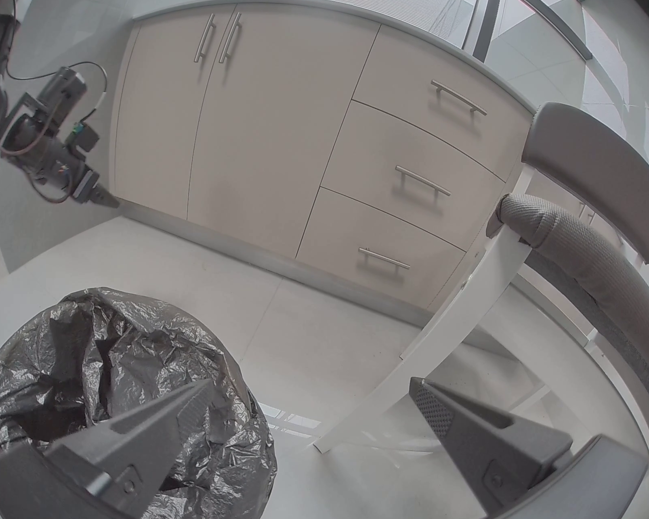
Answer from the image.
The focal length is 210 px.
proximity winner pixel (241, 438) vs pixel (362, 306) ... pixel (241, 438)
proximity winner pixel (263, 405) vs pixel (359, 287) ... pixel (263, 405)
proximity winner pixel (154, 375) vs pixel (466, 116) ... pixel (154, 375)
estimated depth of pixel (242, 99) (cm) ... 43.2
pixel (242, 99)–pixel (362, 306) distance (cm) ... 72.5
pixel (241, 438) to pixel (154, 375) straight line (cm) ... 7.6
